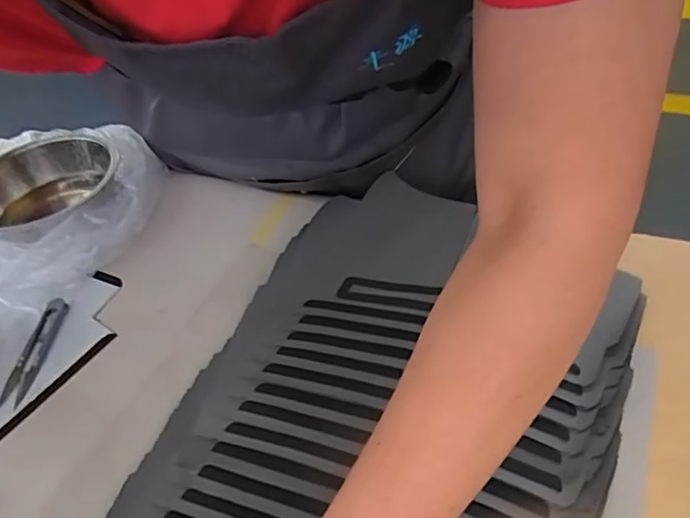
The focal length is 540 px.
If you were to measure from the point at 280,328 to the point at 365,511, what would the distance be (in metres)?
0.215

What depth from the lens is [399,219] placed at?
1.678 feet

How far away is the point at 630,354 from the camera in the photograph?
1.291ft

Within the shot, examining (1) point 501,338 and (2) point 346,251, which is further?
(2) point 346,251

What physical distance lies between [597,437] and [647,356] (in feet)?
0.271

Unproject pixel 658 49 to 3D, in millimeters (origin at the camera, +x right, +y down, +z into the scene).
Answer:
(126, -84, 212)

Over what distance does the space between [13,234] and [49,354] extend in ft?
0.381

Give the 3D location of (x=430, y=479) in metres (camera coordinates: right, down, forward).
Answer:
(0.041, 0.104, 0.255)

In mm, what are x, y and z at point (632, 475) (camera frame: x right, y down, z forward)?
(186, 140, 341)

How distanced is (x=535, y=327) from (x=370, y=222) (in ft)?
0.930

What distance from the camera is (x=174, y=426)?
0.411 m

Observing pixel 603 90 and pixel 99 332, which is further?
pixel 99 332

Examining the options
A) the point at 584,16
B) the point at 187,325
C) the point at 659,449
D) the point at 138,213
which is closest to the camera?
the point at 584,16

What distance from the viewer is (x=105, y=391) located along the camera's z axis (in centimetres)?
45.3

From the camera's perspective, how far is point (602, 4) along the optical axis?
199mm

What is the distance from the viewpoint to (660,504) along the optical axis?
0.332m

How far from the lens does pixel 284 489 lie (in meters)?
0.366

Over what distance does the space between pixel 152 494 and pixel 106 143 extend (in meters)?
0.343

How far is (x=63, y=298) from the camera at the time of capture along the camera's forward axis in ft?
1.691

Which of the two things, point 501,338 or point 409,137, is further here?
point 409,137

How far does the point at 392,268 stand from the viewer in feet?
1.623

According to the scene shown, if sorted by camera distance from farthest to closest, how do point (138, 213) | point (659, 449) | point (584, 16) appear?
point (138, 213) > point (659, 449) > point (584, 16)

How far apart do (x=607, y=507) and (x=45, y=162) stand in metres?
0.589
